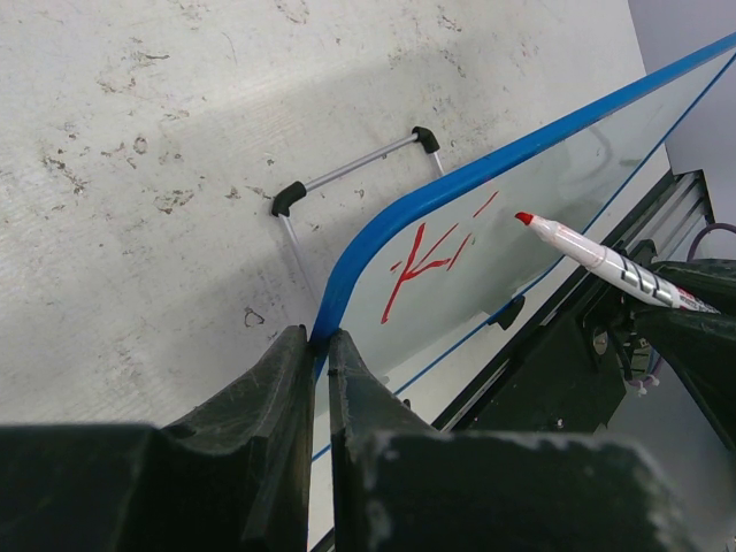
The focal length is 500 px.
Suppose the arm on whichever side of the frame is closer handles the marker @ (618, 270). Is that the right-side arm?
yes
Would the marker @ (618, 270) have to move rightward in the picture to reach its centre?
no
